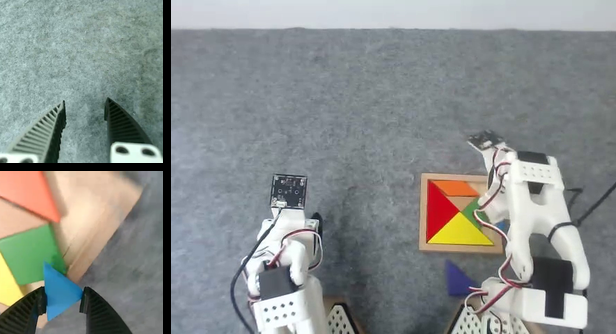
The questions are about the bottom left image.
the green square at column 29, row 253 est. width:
3.6 centimetres
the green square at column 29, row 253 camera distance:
11.2 centimetres
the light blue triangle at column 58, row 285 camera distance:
11.3 centimetres
